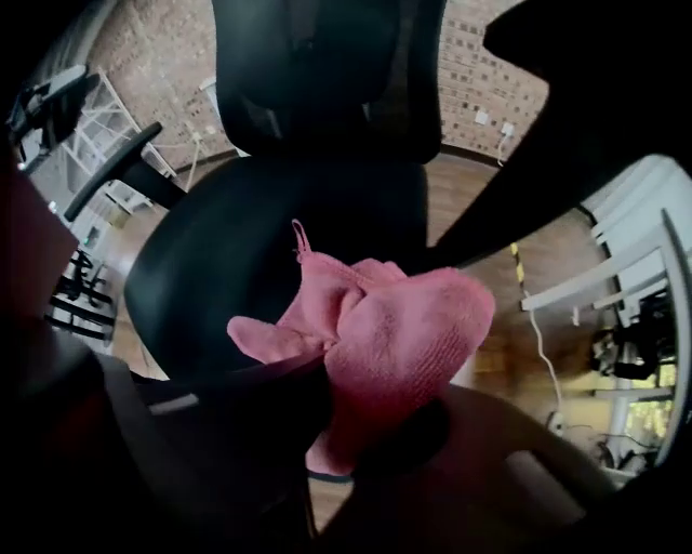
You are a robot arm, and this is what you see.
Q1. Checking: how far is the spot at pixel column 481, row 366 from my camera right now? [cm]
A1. Estimated at 47.4 centimetres.

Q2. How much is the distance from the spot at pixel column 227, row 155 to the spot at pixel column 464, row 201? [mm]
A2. Around 2214 millimetres.

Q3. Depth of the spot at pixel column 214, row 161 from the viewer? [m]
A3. Approximately 1.347 metres.

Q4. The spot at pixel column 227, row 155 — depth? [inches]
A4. The spot at pixel column 227, row 155 sits about 50.7 inches away.

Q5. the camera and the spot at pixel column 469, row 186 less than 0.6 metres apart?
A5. No

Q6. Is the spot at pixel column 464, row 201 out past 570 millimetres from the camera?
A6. Yes

